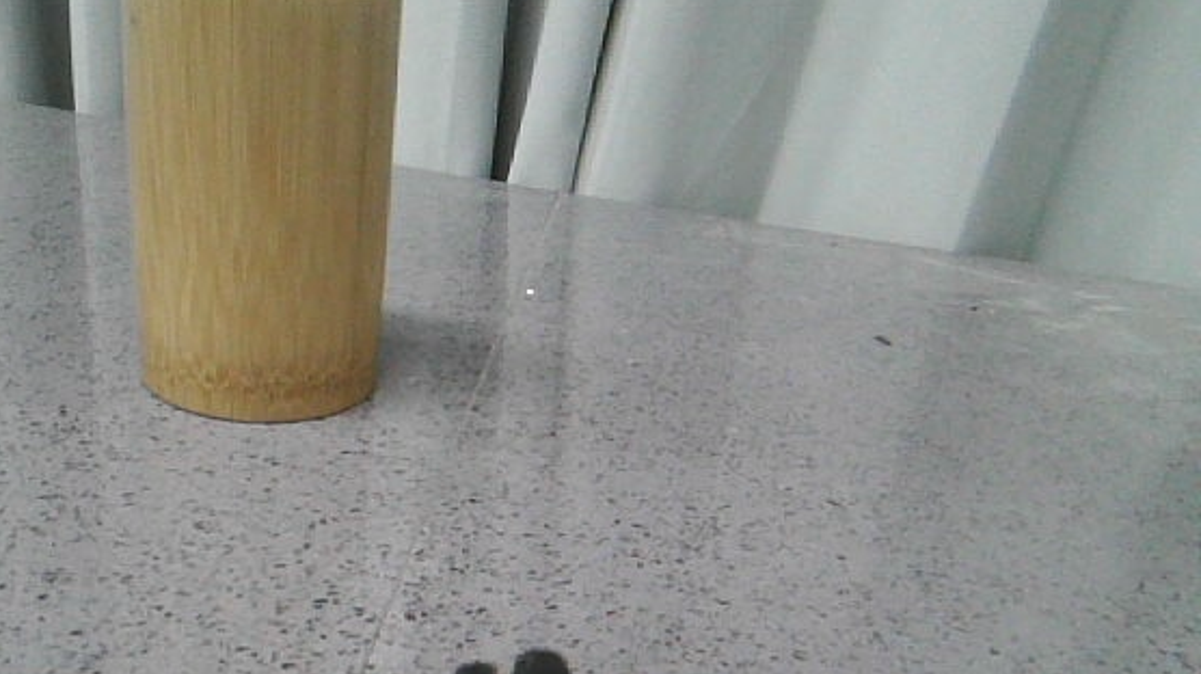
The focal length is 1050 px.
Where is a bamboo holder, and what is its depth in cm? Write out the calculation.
Position in the image: (258, 61)
Edges: (132, 187), (387, 187)
Apparent size = 387 - 132 = 255 px
Real size: about 7.4 cm
Distance from the camera = focal length * real size / apparent size = 1050 * 7.4 / 255 = 30.5 cm
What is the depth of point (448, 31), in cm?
63.0
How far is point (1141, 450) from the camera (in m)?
0.40
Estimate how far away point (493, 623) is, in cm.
25.3
